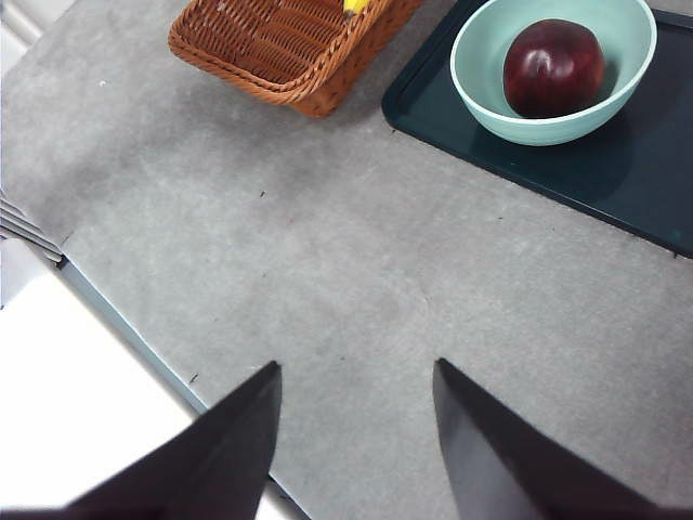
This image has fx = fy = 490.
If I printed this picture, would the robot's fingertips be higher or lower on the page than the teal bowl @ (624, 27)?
lower
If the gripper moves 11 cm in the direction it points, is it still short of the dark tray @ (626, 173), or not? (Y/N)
Y
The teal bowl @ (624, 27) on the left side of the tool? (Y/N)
N
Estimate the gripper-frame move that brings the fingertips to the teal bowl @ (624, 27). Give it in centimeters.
right by 17.0 cm; up by 9.6 cm; forward by 23.7 cm
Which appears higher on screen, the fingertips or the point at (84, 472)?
the fingertips
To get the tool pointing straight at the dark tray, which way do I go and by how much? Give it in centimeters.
right by 17.4 cm; up by 0.9 cm
